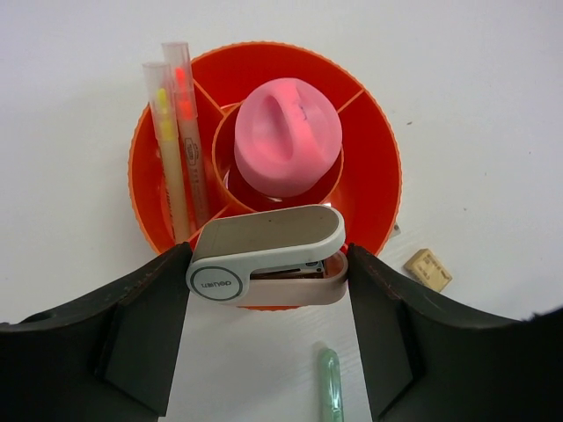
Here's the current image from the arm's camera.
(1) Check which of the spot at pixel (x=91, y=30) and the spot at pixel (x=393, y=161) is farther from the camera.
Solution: spot at pixel (x=91, y=30)
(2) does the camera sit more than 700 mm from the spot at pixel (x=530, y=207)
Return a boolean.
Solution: False
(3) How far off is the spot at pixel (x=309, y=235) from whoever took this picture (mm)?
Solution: 127
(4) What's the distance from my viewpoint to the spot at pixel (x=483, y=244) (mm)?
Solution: 302
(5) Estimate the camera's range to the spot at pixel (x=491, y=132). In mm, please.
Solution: 322
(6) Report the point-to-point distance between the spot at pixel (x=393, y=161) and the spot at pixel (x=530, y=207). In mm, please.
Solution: 201
